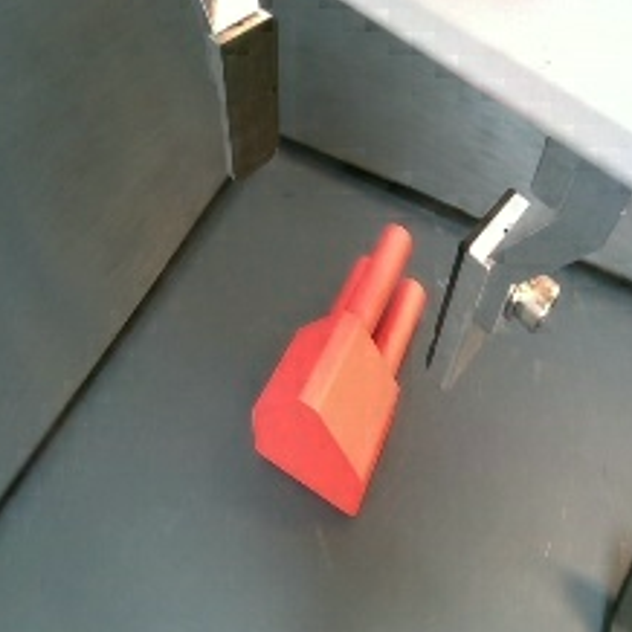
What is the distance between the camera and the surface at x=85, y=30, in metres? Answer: Somewhere near 0.241 metres.
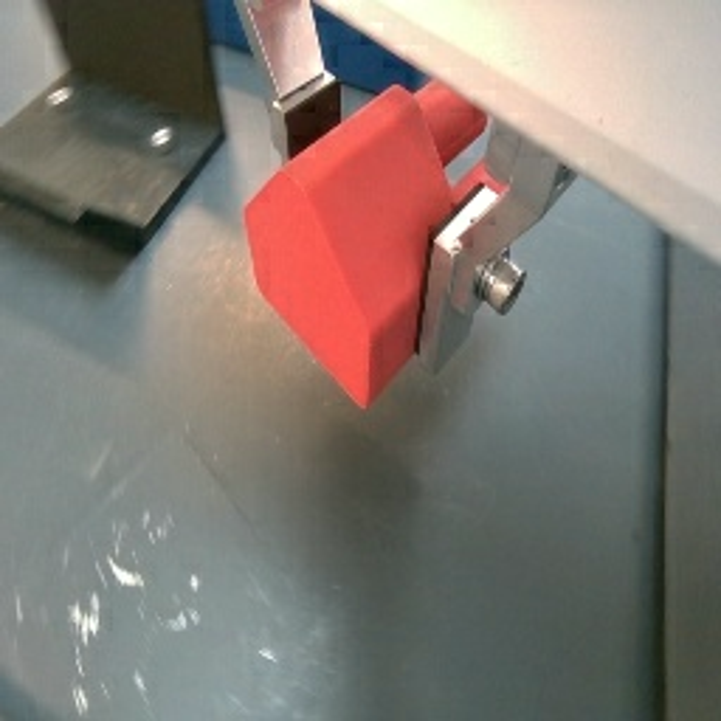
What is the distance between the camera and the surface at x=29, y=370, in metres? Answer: Somewhere near 0.192 metres.
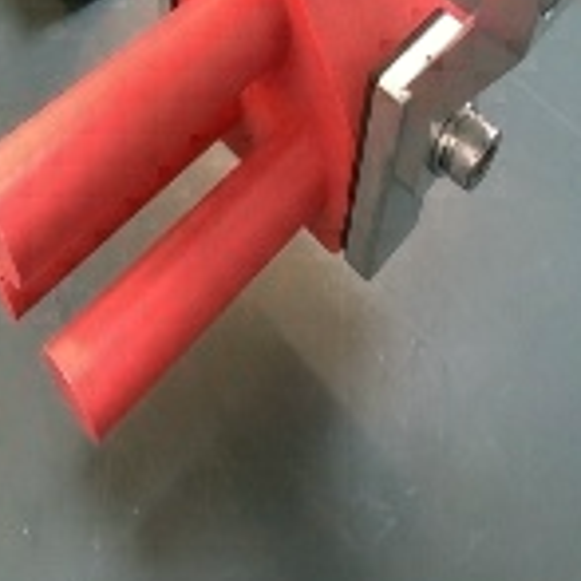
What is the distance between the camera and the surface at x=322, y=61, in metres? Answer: Somewhere near 0.122 metres.
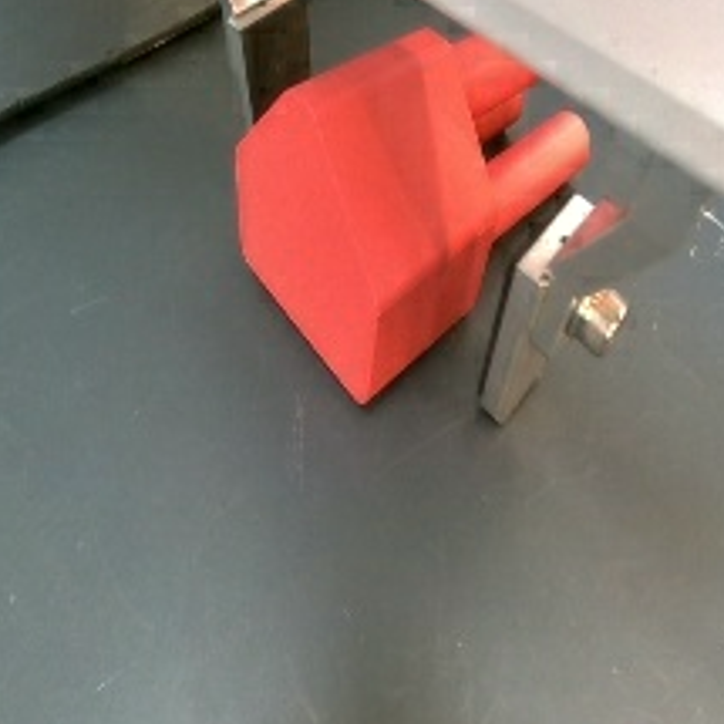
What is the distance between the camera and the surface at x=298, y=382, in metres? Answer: Somewhere near 0.135 metres.
